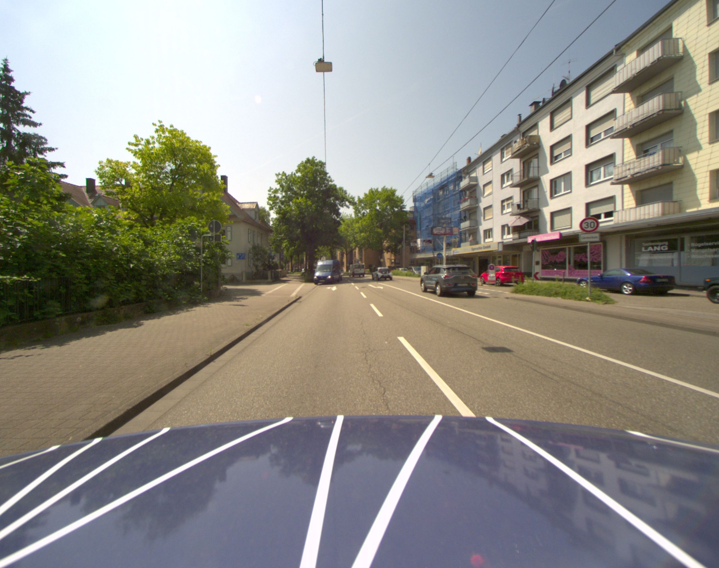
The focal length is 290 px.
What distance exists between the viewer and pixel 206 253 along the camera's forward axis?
13612 mm

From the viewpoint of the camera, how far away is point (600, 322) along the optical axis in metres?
8.76

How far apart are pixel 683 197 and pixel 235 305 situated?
76.3ft

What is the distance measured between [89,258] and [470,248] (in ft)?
118

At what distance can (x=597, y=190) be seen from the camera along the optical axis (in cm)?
2131

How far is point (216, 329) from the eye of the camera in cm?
793

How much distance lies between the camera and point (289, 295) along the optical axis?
18.2 meters

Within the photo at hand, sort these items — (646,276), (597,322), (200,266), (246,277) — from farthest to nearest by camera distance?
1. (246,277)
2. (646,276)
3. (200,266)
4. (597,322)

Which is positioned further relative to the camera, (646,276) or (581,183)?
(581,183)

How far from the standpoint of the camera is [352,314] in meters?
10.5

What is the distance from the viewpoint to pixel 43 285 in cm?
601

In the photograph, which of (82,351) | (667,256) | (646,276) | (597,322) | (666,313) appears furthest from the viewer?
(667,256)

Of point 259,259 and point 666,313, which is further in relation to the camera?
point 259,259

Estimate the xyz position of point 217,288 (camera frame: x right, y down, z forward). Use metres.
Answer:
(-7.67, 0.26, 14.97)

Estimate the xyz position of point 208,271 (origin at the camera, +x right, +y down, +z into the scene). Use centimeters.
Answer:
(-742, -63, 1362)

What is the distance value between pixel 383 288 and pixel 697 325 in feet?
51.7

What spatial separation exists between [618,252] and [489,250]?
12.6 m

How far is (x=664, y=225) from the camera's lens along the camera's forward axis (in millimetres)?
15743

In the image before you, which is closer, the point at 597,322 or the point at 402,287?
the point at 597,322

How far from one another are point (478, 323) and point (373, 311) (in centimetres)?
374

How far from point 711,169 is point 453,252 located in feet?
89.3

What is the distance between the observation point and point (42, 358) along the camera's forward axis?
5022 mm

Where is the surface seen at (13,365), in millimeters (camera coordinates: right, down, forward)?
(-5971, 1400, 4650)
